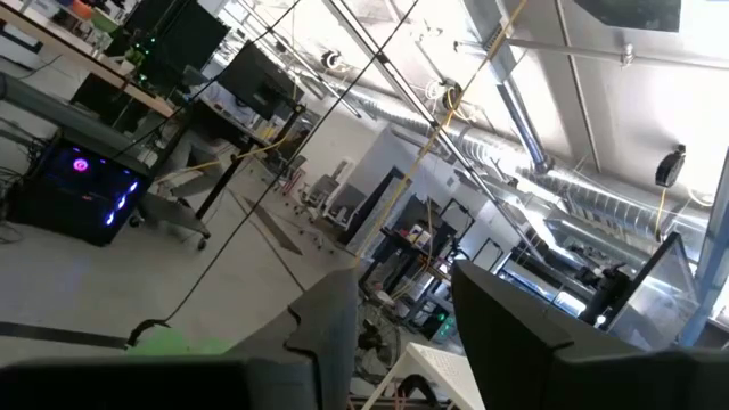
Tell me: the spot at (411, 126) or the spot at (317, 378), which is nearer the camera? Reply in plain English.
Answer:
The spot at (317, 378) is closer.
How far does the camera sit from the spot at (633, 244)? No need to be exact. Reply in plain English.
Answer:
369 centimetres.
How far off is the spot at (19, 292) from whoever took this picture? No need to be exact. Reply in plain English.
Answer:
Estimated at 140 centimetres.
